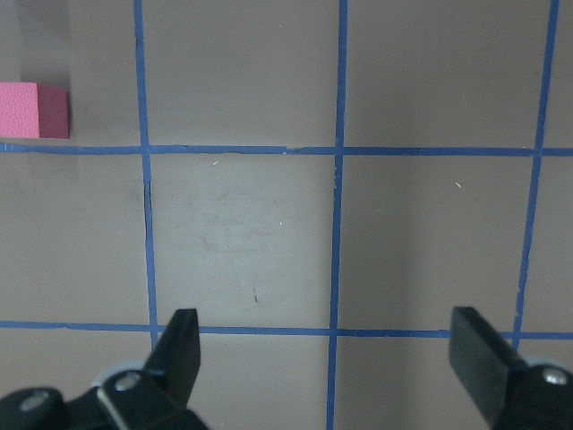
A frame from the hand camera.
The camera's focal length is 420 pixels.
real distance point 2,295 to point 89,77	0.314 metres
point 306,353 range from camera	0.560 metres
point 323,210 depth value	0.525 metres
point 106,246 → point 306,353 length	0.297 metres
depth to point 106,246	0.543 metres
